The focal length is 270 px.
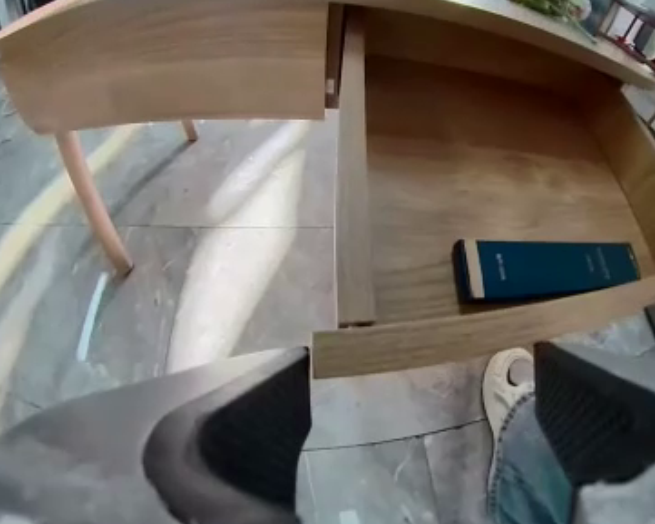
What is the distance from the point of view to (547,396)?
2.45 inches

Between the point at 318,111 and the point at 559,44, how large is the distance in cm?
23.0

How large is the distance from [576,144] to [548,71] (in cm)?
10.7

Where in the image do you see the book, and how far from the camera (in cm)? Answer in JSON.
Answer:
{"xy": [548, 271], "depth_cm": 14.7}

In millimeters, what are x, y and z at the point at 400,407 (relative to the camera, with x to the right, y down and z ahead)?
(98, 225, 397)

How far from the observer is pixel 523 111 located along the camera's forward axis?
0.222 metres

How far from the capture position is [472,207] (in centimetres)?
18.8

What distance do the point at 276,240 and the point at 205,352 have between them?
0.773 ft

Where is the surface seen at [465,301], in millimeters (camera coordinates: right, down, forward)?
(86, 28, 161)

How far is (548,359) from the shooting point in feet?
0.205

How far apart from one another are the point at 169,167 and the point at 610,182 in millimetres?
894

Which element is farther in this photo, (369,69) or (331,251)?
(331,251)

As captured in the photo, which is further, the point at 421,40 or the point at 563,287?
the point at 421,40

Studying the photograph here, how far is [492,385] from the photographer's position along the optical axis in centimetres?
36.3

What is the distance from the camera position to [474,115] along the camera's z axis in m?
0.219

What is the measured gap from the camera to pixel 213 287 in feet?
1.690

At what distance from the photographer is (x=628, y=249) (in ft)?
0.474

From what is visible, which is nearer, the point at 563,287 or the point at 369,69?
the point at 563,287
